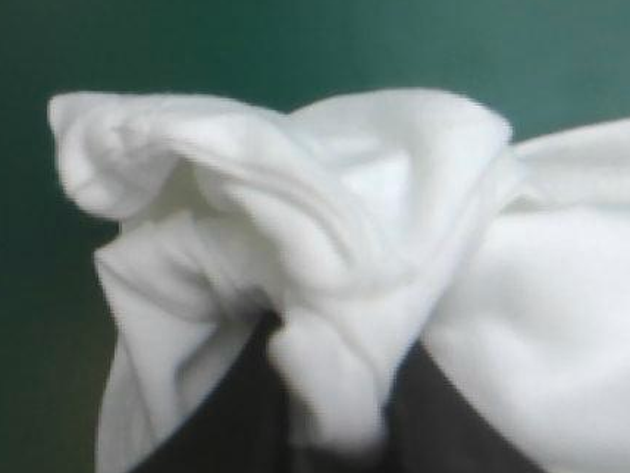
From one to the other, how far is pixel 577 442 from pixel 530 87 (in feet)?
0.220

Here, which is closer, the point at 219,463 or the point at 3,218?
the point at 219,463

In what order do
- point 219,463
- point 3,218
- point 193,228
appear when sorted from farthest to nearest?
point 3,218 > point 193,228 > point 219,463

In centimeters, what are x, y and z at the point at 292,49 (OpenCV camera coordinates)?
(-0.5, -4.0, 15.1)

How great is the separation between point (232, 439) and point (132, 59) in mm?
102

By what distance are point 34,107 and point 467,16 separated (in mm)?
97

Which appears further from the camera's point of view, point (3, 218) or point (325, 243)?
point (3, 218)

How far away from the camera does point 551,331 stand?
12.0cm

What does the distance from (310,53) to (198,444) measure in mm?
93

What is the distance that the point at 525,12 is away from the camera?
0.143 metres

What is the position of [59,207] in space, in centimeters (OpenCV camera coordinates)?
(-5.6, -0.7, 16.3)

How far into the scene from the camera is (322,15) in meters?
0.149

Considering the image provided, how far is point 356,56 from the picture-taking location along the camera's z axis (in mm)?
149

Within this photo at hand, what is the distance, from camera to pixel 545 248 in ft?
0.395

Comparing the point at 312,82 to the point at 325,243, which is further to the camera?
the point at 312,82

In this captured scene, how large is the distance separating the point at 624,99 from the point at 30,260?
0.427 ft

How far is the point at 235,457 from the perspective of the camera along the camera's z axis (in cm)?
7.7

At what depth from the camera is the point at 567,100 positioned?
0.142 metres

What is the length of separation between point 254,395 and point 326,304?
0.053 feet

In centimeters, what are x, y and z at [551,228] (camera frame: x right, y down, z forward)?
(4.0, -0.1, 12.2)

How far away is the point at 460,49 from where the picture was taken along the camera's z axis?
14.5 cm

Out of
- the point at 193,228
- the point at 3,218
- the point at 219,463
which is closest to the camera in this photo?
the point at 219,463

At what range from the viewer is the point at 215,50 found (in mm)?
154
